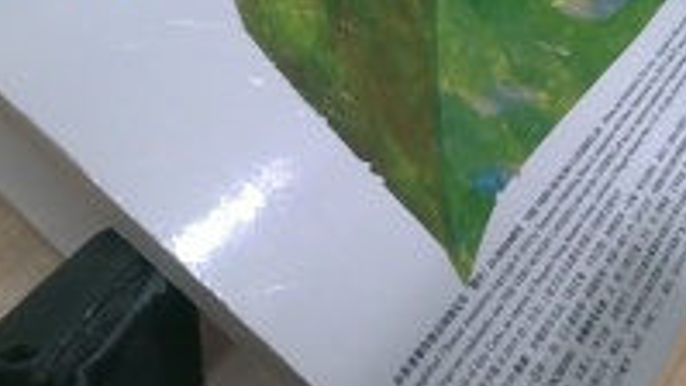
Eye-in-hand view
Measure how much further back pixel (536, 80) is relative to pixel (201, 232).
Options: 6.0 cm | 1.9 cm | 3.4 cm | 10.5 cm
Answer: 3.4 cm
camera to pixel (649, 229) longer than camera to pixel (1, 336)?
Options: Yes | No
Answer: Yes
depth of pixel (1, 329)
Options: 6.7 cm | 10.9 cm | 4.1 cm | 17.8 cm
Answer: 6.7 cm
